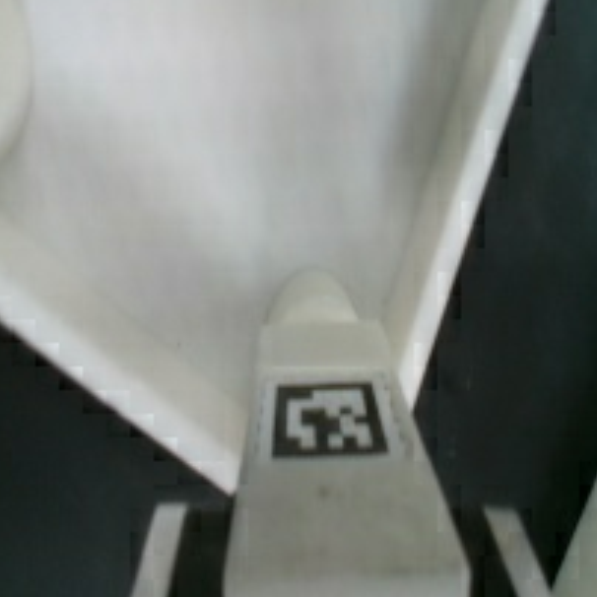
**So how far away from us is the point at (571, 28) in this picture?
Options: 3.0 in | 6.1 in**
6.1 in

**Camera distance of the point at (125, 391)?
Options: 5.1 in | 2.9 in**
5.1 in

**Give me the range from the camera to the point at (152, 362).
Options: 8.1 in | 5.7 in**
5.7 in

